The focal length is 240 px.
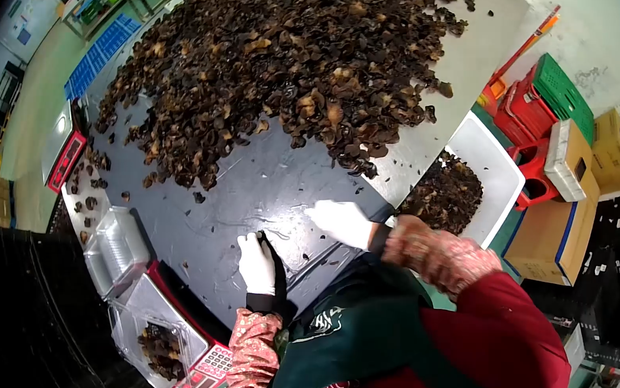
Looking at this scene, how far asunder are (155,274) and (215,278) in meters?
0.15

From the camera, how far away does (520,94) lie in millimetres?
1016

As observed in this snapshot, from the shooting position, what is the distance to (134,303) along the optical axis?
1.387 ft

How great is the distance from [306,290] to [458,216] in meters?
0.74

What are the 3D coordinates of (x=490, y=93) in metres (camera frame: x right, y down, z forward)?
(1.267, -0.718, 1.249)

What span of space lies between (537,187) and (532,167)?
4.873ft

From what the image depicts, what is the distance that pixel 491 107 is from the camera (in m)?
1.28

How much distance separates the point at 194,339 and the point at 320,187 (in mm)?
446

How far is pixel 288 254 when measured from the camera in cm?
51.9

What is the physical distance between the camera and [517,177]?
0.71m

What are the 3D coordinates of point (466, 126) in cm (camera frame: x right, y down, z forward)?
(62.8, -27.3, 80.4)

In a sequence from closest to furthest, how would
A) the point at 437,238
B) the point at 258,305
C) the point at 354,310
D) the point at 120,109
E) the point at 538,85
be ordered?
1. the point at 354,310
2. the point at 437,238
3. the point at 258,305
4. the point at 120,109
5. the point at 538,85

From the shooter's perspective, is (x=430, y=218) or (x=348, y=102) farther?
(x=430, y=218)

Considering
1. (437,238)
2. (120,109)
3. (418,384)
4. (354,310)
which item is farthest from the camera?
(120,109)

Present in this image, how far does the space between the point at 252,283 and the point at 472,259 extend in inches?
15.78

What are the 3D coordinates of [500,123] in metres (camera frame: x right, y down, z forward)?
(1.313, -0.497, 1.245)

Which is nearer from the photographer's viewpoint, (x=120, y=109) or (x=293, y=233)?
(x=293, y=233)

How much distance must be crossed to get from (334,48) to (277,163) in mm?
320

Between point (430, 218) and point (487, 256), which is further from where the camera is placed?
point (430, 218)

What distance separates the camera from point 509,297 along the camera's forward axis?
0.20m

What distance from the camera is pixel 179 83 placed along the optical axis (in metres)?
0.48

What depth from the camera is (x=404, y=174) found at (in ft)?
1.75

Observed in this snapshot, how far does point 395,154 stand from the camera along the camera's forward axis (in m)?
0.54
